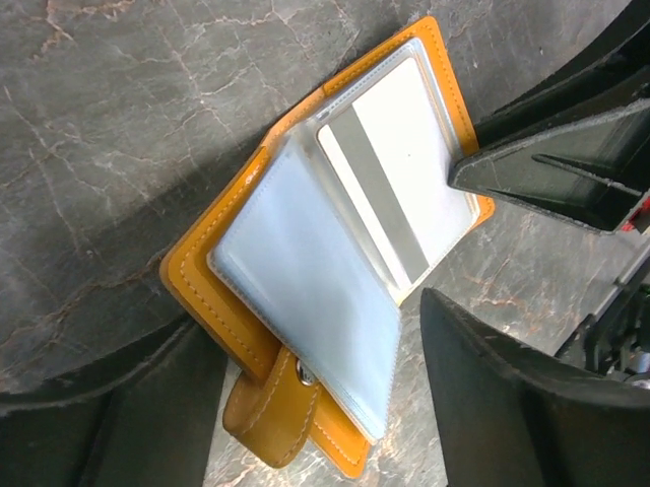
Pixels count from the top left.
From where the camera stands, is the surface at x=419, y=164 or the surface at x=123, y=50 closer?
the surface at x=123, y=50
how far between the surface at x=516, y=331 and the surface at x=624, y=153
141 millimetres
Which has the larger depth value, the surface at x=242, y=460 or the surface at x=516, y=331?
the surface at x=516, y=331
Would you say the surface at x=624, y=153 or the surface at x=205, y=37 is farther from the camera?
the surface at x=624, y=153
Find the real distance, not the image one, between the surface at x=419, y=164 and the surface at x=590, y=219.
86 millimetres
Could you estimate how far the surface at x=590, y=219 is from the camera?
200 millimetres
If you measured straight from the surface at x=123, y=50 to the surface at x=205, y=37 with a ruler, what would you get?
26 millimetres
